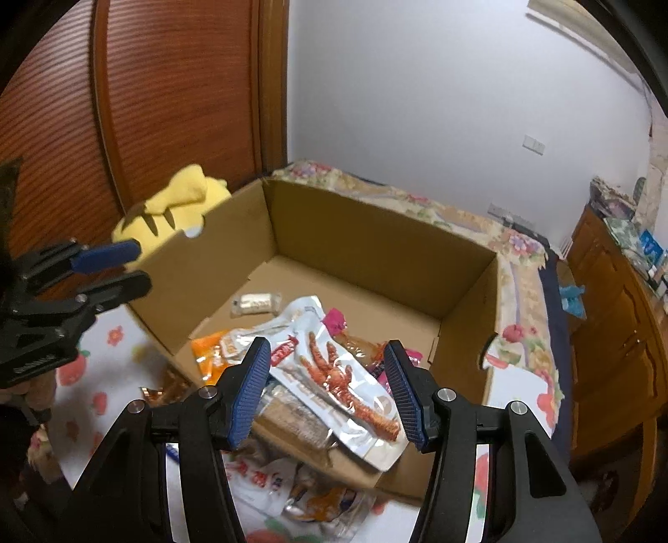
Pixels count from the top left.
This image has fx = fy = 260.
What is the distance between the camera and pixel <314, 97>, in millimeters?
approx. 1728 mm
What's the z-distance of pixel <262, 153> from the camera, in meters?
approx. 1.154 m
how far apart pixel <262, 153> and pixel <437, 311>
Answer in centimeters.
approx. 117.1 cm
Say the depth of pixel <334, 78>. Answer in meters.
approx. 1.549 m
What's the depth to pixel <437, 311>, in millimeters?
approx. 306 mm
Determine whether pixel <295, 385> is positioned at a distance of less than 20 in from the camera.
yes
